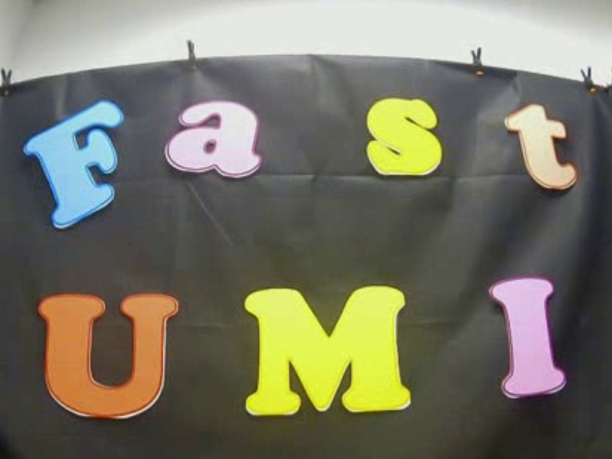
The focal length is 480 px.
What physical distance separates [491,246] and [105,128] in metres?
0.957

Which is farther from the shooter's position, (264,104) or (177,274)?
(264,104)

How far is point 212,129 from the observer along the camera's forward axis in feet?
3.547

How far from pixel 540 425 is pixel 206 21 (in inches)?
73.52

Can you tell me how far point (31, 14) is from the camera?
179.8 centimetres

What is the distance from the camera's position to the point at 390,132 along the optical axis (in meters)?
1.122

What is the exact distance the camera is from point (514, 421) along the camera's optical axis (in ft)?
2.830

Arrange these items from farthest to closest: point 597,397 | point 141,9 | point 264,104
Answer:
point 141,9 → point 264,104 → point 597,397

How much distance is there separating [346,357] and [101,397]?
0.515 metres

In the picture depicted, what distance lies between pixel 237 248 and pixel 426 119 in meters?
0.599

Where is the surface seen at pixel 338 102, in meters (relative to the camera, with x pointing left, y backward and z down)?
(-0.084, -1.148, -0.362)

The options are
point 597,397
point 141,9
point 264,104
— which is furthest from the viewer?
point 141,9

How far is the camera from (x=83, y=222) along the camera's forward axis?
3.184 ft

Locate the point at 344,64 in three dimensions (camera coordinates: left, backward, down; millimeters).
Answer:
(-109, -1208, -509)

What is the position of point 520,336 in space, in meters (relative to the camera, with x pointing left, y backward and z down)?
(-0.472, -0.931, 0.244)

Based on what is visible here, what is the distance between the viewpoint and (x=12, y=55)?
5.646 feet

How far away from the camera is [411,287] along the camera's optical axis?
98.4 cm

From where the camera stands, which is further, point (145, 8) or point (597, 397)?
point (145, 8)

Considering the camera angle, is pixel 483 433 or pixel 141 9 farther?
pixel 141 9

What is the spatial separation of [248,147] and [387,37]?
94.2 cm

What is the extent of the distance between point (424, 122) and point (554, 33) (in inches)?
45.66

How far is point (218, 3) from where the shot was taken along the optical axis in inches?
68.74

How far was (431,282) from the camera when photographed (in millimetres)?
989
